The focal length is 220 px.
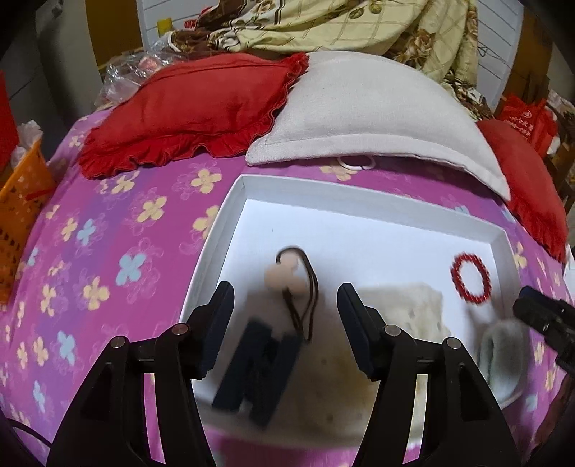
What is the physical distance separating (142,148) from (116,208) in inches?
3.75

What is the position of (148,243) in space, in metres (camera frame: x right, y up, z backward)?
(-0.141, -0.009, -0.199)

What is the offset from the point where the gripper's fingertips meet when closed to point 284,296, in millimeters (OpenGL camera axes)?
(0, -15, -44)

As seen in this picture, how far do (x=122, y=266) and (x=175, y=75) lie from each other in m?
0.295

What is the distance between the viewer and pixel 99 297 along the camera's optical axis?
162 mm

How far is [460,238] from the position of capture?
0.210 meters

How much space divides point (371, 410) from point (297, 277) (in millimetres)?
121

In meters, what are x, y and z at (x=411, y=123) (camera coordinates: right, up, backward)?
(0.155, 0.137, -0.213)

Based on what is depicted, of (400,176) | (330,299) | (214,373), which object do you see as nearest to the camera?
(214,373)

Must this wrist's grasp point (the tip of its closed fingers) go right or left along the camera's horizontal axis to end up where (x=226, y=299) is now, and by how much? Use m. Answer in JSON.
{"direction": "left", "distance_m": 0.029}

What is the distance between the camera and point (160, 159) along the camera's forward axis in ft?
0.850

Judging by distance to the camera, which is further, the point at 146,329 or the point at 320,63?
the point at 320,63

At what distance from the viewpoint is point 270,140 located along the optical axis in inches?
9.42

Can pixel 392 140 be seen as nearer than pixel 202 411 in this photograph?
No

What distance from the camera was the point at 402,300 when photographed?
4.93 inches

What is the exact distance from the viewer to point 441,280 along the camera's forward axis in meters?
0.182

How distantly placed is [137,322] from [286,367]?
140mm

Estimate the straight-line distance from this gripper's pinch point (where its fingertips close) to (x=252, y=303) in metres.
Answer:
0.053

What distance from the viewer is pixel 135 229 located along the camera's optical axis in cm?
20.8

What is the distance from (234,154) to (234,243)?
132 millimetres

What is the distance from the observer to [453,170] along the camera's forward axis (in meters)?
0.282

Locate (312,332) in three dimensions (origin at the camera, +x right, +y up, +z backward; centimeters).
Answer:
(2.2, -7.5, -15.9)

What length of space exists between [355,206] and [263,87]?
204 millimetres

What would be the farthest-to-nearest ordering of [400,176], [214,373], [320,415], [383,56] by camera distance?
[383,56] > [400,176] > [214,373] > [320,415]

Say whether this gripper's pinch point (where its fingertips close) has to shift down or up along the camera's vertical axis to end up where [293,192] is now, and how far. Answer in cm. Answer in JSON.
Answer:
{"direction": "up", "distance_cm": 7.7}

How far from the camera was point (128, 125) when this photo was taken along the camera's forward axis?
24.7 centimetres
